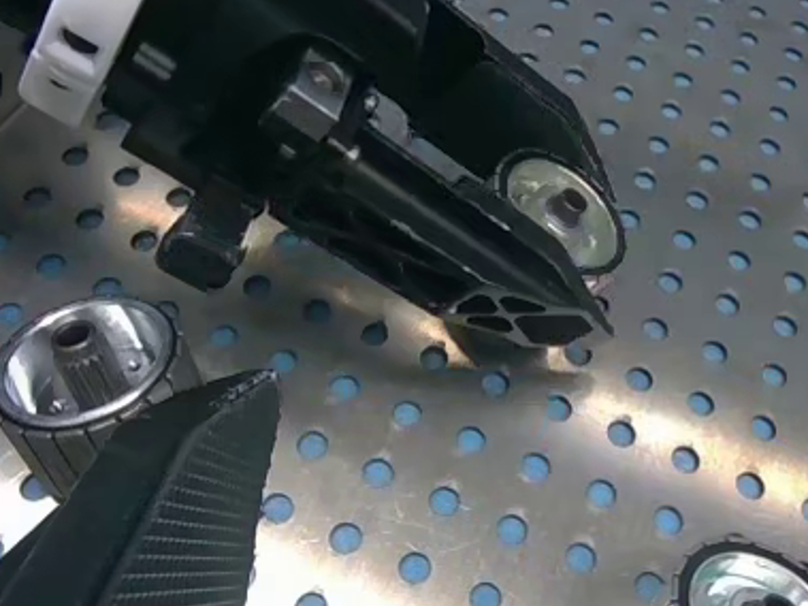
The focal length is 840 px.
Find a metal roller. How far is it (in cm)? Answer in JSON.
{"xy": [99, 359], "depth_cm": 15.5}
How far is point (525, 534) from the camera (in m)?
0.175
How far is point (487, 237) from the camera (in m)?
0.163
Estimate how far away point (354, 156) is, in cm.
14.3
